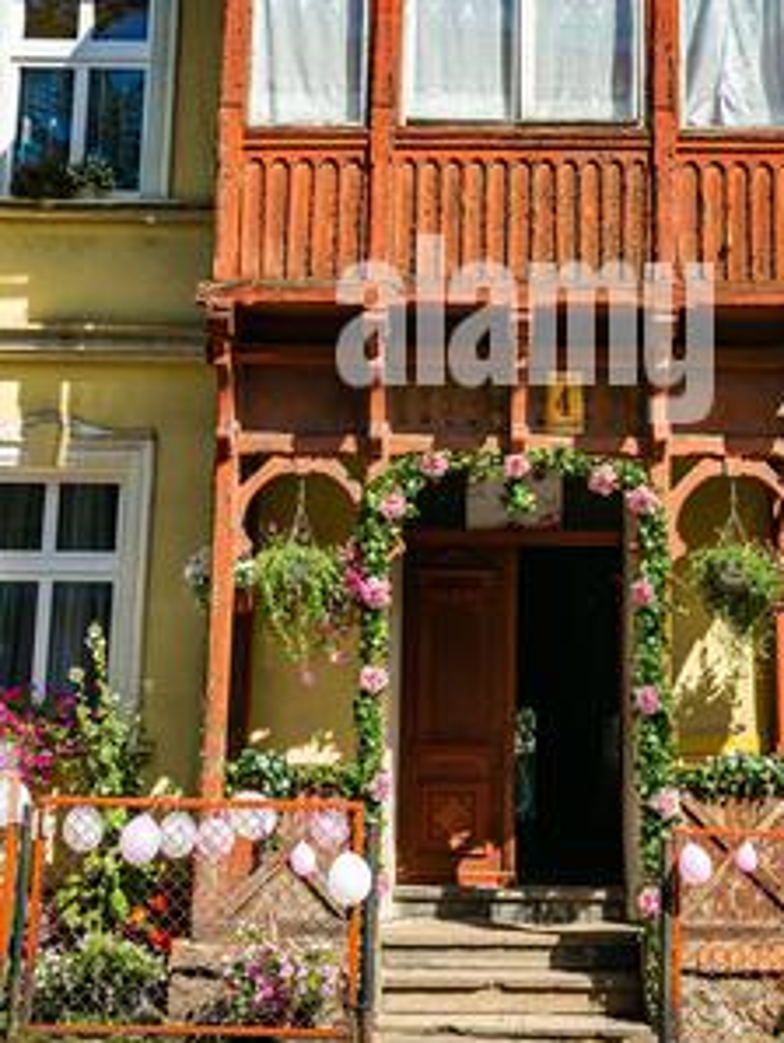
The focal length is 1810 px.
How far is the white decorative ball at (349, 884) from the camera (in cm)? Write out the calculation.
Edges: (346, 850), (346, 911)
Physical size ~ 30.7 cm
Size in pixels = 911 - 850 = 61 px
Distance = focal length * physical size / size in pixels = 1810 * 30.7 / 61 = 910.9 cm
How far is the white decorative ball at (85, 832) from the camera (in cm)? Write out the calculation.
Edges: (83, 805), (83, 854)
Physical size ~ 26.7 cm
Size in pixels = 854 - 805 = 49 px
Distance = focal length * physical size / size in pixels = 1810 * 26.7 / 49 = 986.3 cm
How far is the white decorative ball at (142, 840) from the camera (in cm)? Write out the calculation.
Edges: (141, 813), (141, 868)
Physical size ~ 28.6 cm
Size in pixels = 868 - 813 = 55 px
Distance = focal length * physical size / size in pixels = 1810 * 28.6 / 55 = 941.2 cm
